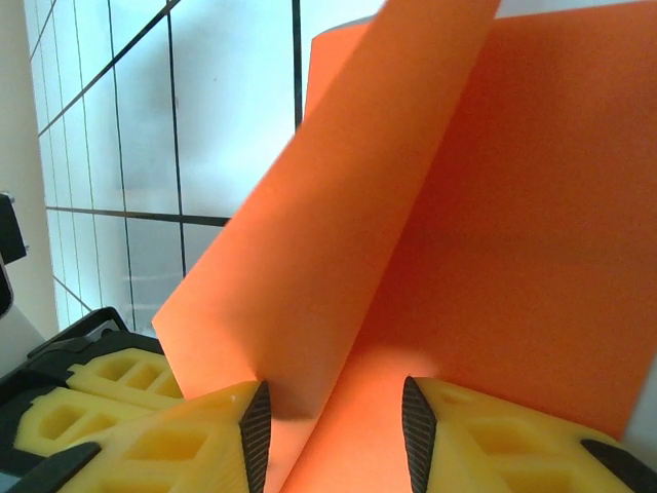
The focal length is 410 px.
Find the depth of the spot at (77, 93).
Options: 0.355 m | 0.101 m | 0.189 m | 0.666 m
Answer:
0.355 m
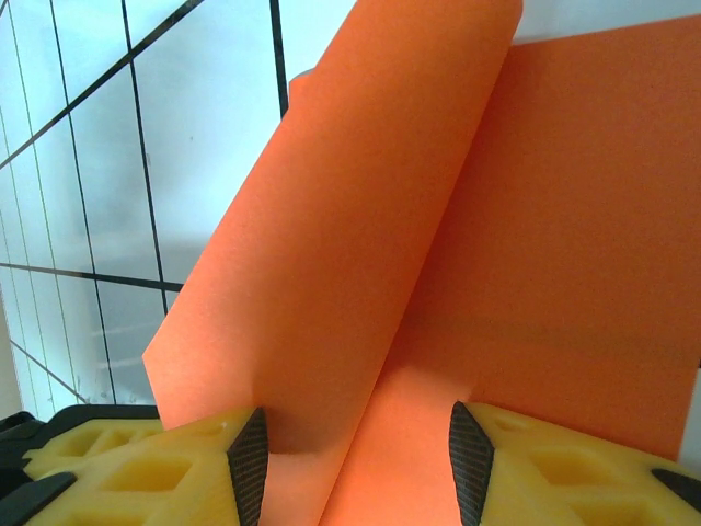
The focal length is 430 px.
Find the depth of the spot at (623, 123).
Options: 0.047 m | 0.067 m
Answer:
0.067 m
